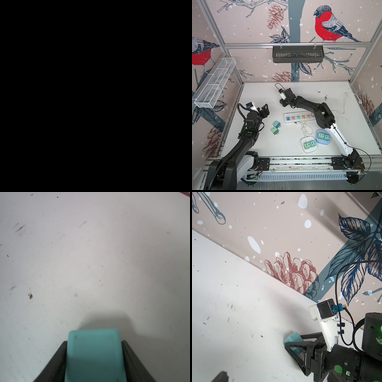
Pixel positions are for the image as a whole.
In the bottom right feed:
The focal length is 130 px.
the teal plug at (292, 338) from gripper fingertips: 9.3 inches
